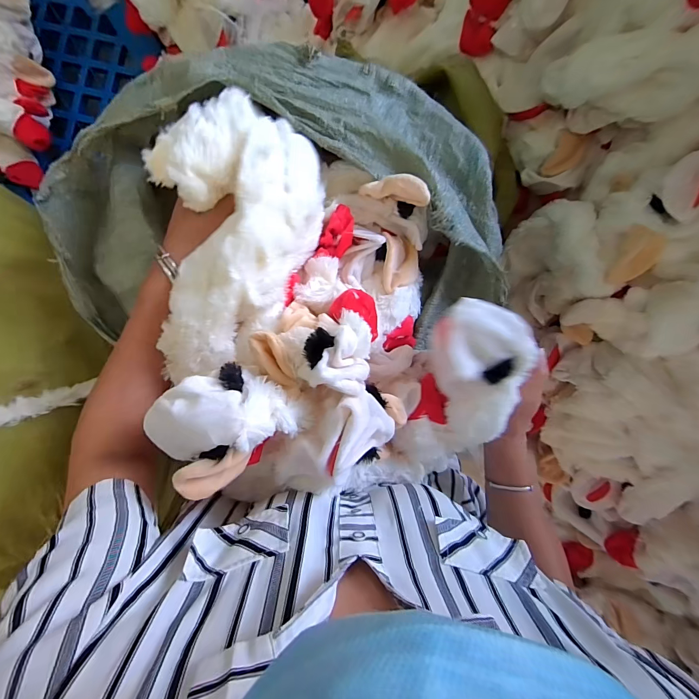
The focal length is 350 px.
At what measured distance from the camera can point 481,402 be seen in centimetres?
37.7

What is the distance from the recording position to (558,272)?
25.95 inches

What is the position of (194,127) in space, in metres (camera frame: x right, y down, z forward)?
(-0.142, -0.204, 0.319)

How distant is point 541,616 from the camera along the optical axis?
0.244m

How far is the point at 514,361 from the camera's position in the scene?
14.39 inches

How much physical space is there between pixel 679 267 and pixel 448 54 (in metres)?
0.619

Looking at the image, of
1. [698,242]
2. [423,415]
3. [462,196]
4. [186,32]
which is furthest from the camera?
[186,32]

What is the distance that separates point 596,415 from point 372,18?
1.047m

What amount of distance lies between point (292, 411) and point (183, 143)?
0.265 metres

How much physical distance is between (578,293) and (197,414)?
2.218ft

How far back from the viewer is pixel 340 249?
1.410 feet

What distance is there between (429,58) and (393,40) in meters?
0.141

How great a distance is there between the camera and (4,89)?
0.890 metres

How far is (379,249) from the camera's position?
0.447 meters

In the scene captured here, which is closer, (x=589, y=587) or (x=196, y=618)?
(x=196, y=618)

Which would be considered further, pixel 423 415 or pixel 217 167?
pixel 423 415

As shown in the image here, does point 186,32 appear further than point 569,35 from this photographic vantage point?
Yes

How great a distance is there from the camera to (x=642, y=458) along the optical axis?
687 millimetres

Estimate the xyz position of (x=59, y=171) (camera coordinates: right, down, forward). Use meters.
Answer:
(-0.319, -0.197, 0.383)

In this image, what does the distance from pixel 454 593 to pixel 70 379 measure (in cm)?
57.3

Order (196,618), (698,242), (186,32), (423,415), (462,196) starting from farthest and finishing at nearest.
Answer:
1. (186,32)
2. (698,242)
3. (462,196)
4. (423,415)
5. (196,618)

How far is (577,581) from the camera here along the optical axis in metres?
0.808

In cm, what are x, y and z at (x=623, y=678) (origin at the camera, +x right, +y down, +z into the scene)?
(16.2, 19.5, 20.5)
